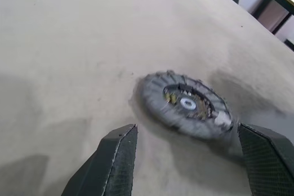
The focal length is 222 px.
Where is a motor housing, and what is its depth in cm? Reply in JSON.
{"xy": [186, 105], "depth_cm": 18.4}
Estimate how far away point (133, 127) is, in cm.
11.6
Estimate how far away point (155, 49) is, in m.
0.241
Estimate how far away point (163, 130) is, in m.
0.165
